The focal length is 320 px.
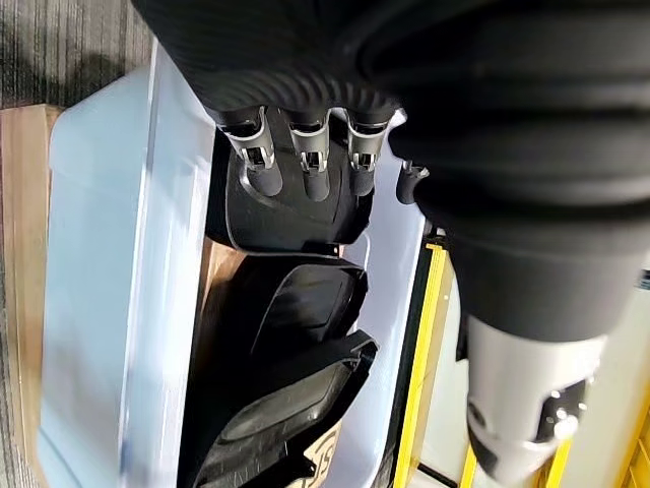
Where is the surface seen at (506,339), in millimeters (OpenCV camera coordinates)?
(33, 15, 61)

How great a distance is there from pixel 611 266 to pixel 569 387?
0.026 meters

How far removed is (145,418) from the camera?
0.569 feet

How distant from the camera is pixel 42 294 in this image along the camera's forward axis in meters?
0.327

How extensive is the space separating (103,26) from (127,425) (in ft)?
1.656

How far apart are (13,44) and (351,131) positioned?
46.5 cm

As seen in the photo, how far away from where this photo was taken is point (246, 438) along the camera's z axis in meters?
0.282

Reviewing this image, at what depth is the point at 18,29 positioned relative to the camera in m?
0.351

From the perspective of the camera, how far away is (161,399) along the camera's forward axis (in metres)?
0.174

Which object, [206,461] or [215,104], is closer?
[215,104]

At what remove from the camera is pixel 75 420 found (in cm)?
28.2

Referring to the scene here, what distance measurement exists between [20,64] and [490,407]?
55.8cm

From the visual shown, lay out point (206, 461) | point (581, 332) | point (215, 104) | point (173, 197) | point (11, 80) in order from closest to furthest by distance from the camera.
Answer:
point (581, 332) → point (215, 104) → point (173, 197) → point (206, 461) → point (11, 80)

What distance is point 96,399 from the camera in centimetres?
25.9

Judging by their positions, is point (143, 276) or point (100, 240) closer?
point (143, 276)

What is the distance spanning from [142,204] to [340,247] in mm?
271

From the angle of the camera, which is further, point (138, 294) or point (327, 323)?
point (327, 323)

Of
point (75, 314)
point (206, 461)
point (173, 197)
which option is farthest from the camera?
point (75, 314)

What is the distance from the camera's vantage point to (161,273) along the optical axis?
0.166 meters

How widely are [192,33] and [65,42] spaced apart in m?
0.496

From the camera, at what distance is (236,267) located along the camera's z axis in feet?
0.936

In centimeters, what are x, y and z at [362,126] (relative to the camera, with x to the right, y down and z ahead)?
(1.3, -5.8, 13.5)

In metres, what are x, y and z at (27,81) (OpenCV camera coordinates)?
(-0.361, -0.215, 0.373)
